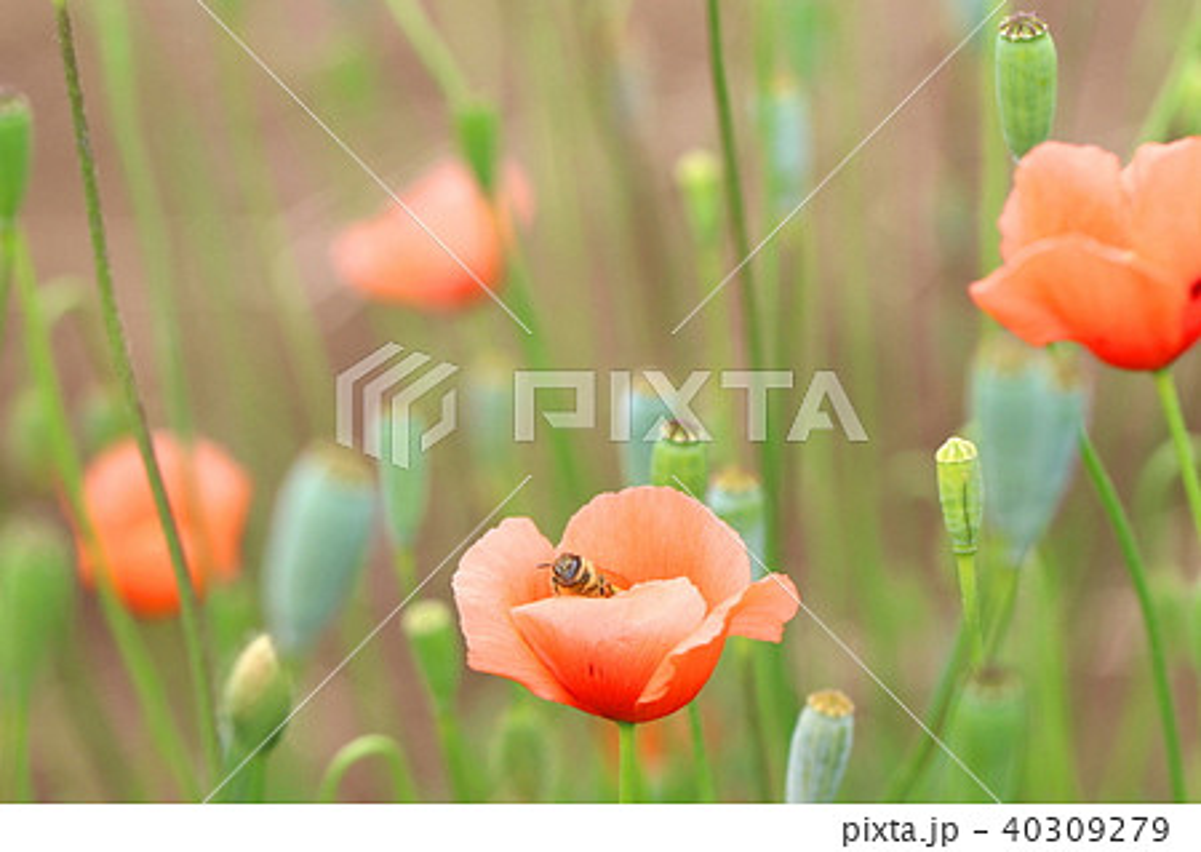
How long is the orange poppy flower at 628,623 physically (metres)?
0.048 meters

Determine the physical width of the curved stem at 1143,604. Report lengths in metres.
0.002 meters

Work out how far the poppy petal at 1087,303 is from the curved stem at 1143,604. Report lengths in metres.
0.061 meters

